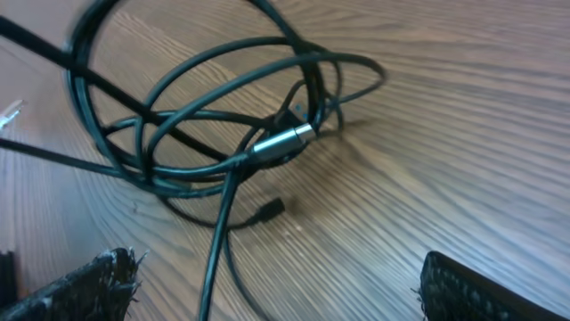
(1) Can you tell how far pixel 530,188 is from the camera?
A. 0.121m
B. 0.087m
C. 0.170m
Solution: C.
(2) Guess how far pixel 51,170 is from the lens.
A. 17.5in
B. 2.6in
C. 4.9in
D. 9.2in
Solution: A.
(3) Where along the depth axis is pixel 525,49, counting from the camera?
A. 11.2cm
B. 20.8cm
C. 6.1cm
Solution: B.
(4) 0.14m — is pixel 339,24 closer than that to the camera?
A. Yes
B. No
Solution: B.
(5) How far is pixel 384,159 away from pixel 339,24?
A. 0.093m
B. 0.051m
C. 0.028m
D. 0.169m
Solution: D.
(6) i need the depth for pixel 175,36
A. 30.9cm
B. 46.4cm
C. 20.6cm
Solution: B.
